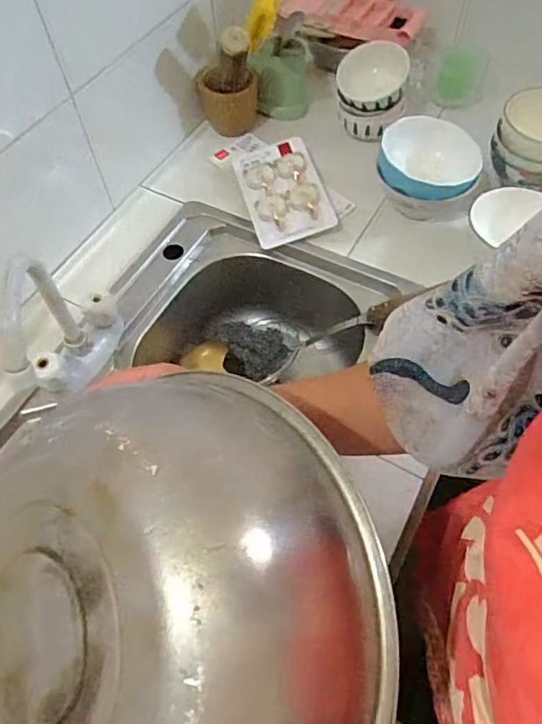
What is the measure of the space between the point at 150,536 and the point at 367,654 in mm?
137

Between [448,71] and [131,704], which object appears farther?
[448,71]

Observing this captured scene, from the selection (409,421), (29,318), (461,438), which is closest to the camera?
(461,438)

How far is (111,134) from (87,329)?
0.41 m

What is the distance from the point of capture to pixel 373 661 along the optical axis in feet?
1.00

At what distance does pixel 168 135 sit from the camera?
3.089ft

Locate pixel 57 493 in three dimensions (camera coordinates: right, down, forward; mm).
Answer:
(-116, 70, 306)

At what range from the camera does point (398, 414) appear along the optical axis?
1.377 ft

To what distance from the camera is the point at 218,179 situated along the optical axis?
35.77 inches

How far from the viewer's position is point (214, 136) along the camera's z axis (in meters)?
0.92

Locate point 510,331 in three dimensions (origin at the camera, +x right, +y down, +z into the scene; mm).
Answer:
(150, -20, 352)

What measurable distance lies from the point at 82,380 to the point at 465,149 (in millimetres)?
626

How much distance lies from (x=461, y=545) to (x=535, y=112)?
1.948ft

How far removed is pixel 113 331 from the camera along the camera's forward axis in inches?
29.04

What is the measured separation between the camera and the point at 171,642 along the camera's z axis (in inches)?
9.82

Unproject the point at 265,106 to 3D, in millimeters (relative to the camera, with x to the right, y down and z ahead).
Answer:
(-9, -439, 924)

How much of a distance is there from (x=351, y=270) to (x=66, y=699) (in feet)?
2.03

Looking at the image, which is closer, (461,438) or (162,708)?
(162,708)

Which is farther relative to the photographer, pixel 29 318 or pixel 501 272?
pixel 29 318

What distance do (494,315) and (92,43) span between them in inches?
45.90

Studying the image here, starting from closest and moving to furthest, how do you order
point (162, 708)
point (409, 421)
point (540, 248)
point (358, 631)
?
point (162, 708), point (540, 248), point (358, 631), point (409, 421)

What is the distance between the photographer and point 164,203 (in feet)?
2.90

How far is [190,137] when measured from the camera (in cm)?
90.0
